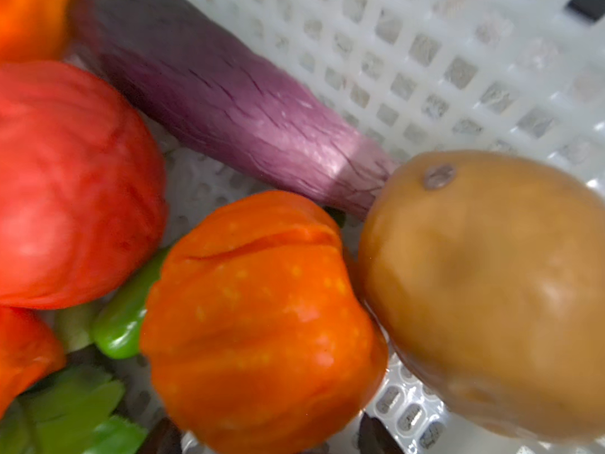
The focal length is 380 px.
Query: Hey, which is nearer the camera, the spot at (275, 101) or the spot at (353, 353)?
Options: the spot at (275, 101) | the spot at (353, 353)
Result: the spot at (353, 353)
Query: What's the camera's distance to the spot at (545, 274)?
Options: 7.9 cm | 15.5 cm
Result: 7.9 cm
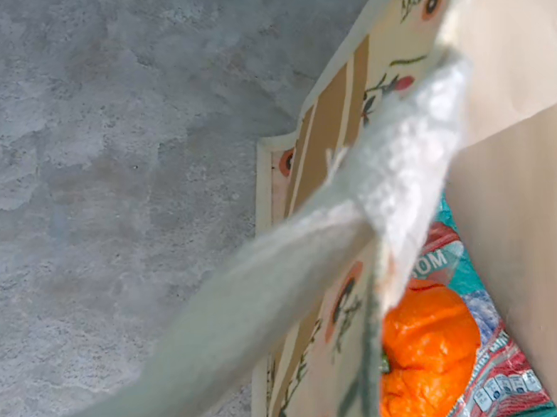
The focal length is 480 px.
Query: Hey, which is nearer the camera, the spot at (555, 28) or the spot at (102, 387)?
Options: the spot at (555, 28) | the spot at (102, 387)
Result: the spot at (555, 28)
Query: What's the camera's distance to the spot at (200, 191)?
Options: 36.4 cm | 54.5 cm
Result: 36.4 cm
